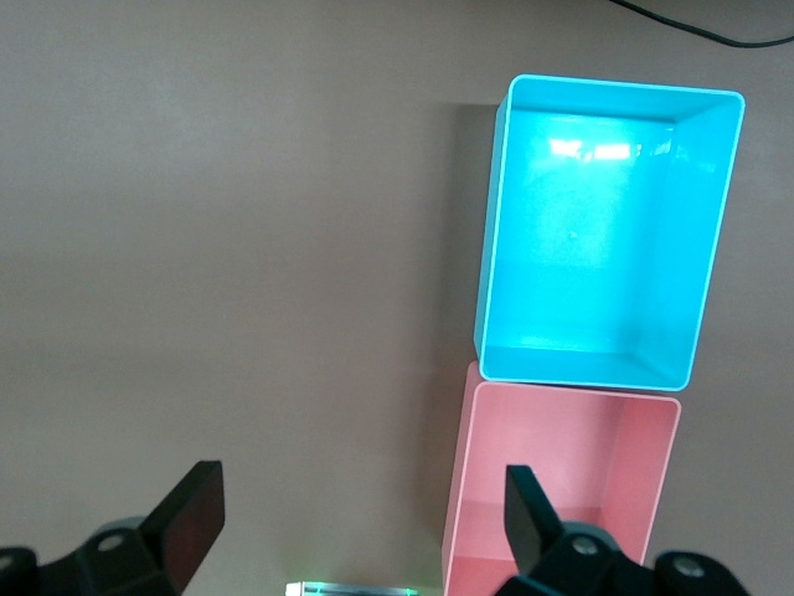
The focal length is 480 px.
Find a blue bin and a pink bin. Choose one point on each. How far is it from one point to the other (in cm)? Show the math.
Blue bin: at (611, 173), depth: about 59.0 cm
Pink bin: at (597, 447), depth: about 66.2 cm
Offset across the image: about 36.1 cm
Depth offset = 66.2 - 59.0 = 7.2 cm
Straight-line distance = sqrt(offset across the image^2 + depth offset^2) = sqrt(36.1^2 + 7.2^2) = 36.8 cm
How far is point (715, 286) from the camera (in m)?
0.619
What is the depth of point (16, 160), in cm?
57.4
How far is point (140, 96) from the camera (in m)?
0.561
